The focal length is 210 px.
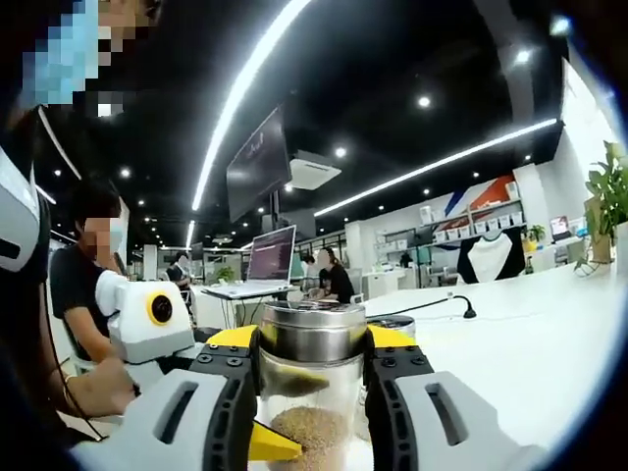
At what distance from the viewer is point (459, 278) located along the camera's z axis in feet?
3.213

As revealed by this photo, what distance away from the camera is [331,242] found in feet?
20.217

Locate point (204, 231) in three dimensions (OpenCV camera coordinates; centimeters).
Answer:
(-332.3, -13.1, 582.5)

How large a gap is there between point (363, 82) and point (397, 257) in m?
4.552

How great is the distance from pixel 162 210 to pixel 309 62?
523.0 cm

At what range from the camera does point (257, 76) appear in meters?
1.776

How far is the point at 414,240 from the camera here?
3.632m

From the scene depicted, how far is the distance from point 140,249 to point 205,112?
18.858 feet

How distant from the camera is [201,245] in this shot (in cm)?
391.9

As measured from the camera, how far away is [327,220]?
6.013 meters

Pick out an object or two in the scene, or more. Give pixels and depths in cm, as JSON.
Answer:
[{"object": "laptop", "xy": [270, 260], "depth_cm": 89.0}]

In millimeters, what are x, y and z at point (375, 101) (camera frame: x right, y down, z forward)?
(860, -1808, 2276)

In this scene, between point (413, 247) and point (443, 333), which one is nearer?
point (443, 333)

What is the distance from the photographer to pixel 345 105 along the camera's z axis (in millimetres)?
2376

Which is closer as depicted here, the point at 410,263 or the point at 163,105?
the point at 163,105

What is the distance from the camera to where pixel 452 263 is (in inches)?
157.33

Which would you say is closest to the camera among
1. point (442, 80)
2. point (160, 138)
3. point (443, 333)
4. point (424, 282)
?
point (443, 333)

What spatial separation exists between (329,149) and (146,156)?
10.869 ft
